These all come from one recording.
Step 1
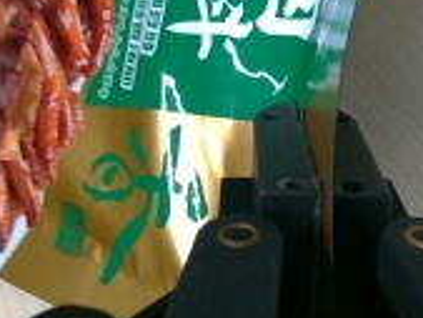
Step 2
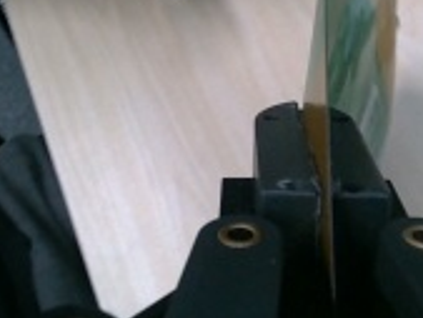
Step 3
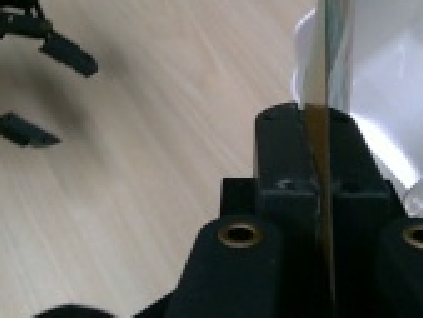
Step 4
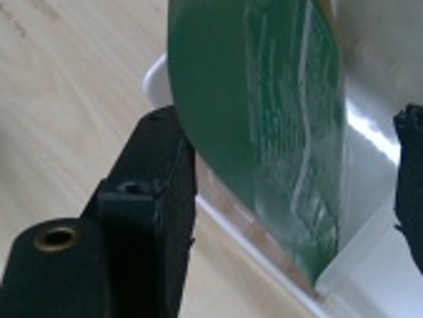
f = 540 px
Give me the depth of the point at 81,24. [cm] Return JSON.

{"estimate_cm": 39.2}

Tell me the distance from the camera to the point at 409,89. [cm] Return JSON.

{"estimate_cm": 30.6}

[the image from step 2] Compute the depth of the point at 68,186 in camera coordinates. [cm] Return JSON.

{"estimate_cm": 35.0}

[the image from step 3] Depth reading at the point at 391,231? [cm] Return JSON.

{"estimate_cm": 7.2}

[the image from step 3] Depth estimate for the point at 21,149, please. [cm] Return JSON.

{"estimate_cm": 43.6}

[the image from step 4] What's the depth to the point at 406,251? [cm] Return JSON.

{"estimate_cm": 28.5}

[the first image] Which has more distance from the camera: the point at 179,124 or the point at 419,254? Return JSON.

{"estimate": "point at 179,124"}

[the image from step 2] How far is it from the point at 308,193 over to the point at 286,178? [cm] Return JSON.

{"estimate_cm": 0.5}

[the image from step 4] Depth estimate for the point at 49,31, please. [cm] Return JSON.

{"estimate_cm": 39.8}

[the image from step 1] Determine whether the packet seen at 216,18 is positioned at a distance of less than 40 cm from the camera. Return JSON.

{"estimate": true}

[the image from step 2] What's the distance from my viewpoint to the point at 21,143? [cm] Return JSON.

{"estimate_cm": 47.8}

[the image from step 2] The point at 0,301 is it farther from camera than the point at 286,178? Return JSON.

{"estimate": true}

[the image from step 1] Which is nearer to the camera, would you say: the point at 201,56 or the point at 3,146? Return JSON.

{"estimate": "point at 201,56"}

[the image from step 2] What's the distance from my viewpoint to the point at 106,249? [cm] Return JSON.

{"estimate_cm": 33.0}

